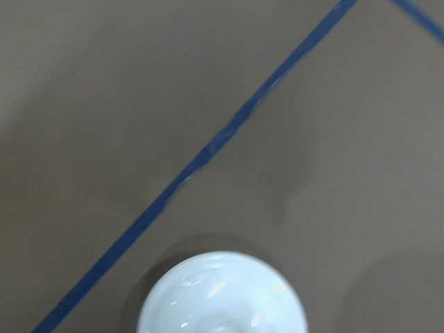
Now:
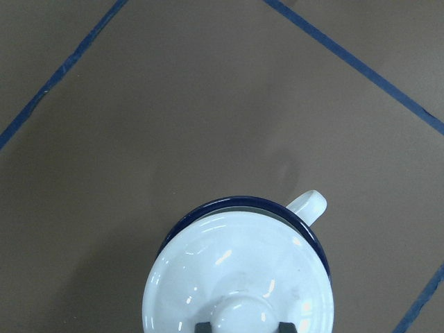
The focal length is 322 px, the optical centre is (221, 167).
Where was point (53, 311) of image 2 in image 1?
out of view
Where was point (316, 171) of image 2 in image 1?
out of view
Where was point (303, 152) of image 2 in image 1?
out of view
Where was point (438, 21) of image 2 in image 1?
out of view
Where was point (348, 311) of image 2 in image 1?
out of view
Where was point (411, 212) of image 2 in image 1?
out of view
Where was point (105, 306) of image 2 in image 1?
out of view
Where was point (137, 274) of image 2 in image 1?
out of view
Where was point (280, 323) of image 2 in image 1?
out of view
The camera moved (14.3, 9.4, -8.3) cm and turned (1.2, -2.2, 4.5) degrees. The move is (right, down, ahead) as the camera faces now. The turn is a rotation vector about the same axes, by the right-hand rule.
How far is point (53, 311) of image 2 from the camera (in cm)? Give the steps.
Same point in image 1: out of view, so can't triangulate
Estimated depth ≈ 29.1 cm
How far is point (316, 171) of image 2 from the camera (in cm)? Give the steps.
Same point in image 1: out of view, so can't triangulate
Estimated depth ≈ 30.0 cm
